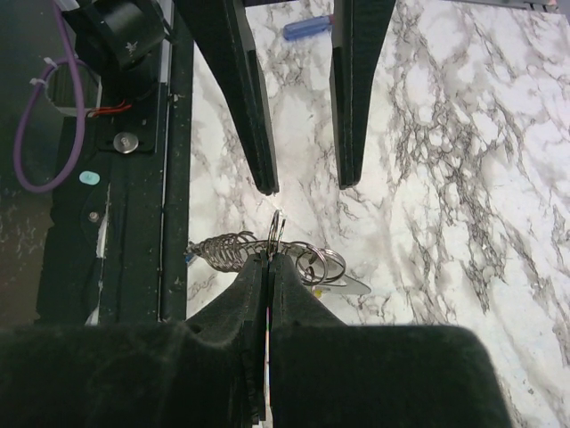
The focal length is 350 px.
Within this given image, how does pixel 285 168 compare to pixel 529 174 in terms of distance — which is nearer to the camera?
pixel 285 168

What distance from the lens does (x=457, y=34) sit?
1.992 feet

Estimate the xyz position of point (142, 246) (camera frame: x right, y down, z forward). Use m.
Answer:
(-0.171, 0.035, 0.410)

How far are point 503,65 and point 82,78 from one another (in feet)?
2.202

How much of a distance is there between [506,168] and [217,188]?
17.17 inches

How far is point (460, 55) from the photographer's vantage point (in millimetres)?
592

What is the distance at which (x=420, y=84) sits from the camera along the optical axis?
556 mm

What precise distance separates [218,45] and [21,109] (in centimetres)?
46.3

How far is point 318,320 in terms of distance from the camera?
0.078m

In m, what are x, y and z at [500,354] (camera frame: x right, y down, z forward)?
(0.271, 0.175, 0.438)

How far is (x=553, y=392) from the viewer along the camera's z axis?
0.434m

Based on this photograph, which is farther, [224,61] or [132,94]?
[132,94]

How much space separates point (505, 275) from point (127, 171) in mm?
518

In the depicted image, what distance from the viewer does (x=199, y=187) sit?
17.39 inches

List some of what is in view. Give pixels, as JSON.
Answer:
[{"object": "keyring", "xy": [316, 263]}]

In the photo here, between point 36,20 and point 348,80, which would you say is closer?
point 348,80

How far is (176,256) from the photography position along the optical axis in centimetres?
41.5

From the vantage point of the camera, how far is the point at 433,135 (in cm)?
52.8
